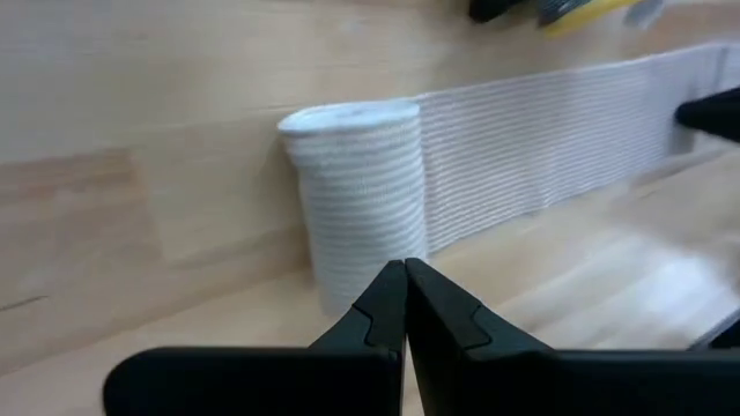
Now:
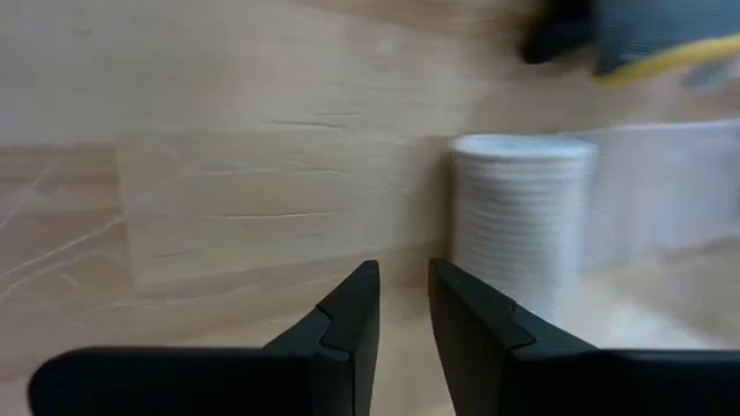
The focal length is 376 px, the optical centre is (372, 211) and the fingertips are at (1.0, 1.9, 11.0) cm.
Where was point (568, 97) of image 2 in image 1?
[521, 47]
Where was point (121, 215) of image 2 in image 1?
[144, 205]
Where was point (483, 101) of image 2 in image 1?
[442, 63]
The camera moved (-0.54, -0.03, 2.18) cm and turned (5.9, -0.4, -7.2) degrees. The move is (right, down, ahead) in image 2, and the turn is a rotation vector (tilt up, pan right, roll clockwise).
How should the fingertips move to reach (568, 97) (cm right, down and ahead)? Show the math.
In image 1: (521, 47)
Lens distortion: small
Without the rotation = (521, 47) rotated by (-5.9, 0.4, 7.2) degrees = (535, 110)
Shift in x = 535 − 568 = -33 px
Pixels from centre = 535 − 372 = 163 px
Depth = (focal length × move right − pixels from centre × move ahead) ÷ shift = (376 × (-0.54) − 163 × 2.18) ÷ (-33) = (-203.04 − 355.34) ÷ (-33) = -558.38 ÷ (-33) = 16.9 cm
Right of the camera = (x − centre x) × depth ÷ focal length = (568 − 372) × 16.9 ÷ 376 = 8.8 cm
Down from the camera = (y − centre y) × depth ÷ focal length = (97 − 211) × 16.9 ÷ 376 = -5.1 cm
Offset = (right, down, depth) − fingertips = (8.8, -5.1, 16.9) − (1.0, 1.9, 11.0) = (7.8, -7.0, 5.9) cm
Between the fingers? no
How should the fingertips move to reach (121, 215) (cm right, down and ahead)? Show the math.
In image 1: (144, 205)
Lens distortion: small
Without the rotation = (144, 205) rotated by (-5.9, 0.4, 7.2) degrees = (148, 215)
Shift in x = 148 − 121 = 27 px
Pixels from centre = 148 − 372 = -224 px
Depth = (focal length × move right − pixels from centre × move ahead) ÷ shift = (376 × (-0.54) − (-224) × 2.18) ÷ 27 = (-203.04 − (-488.32)) ÷ 27 = 285.28 ÷ 27 = 10.6 cm
Right of the camera = (x − centre x) × depth ÷ focal length = (121 − 372) × 10.6 ÷ 376 = -7.1 cm
Down from the camera = (y − centre y) × depth ÷ focal length = (215 − 211) × 10.6 ÷ 376 = 0.1 cm
Offset = (right, down, depth) − fingertips = (-7.1, 0.1, 10.6) − (1.0, 1.9, 11.0) = (-8.1, -1.8, -0.4) cm
Between the fingers? no
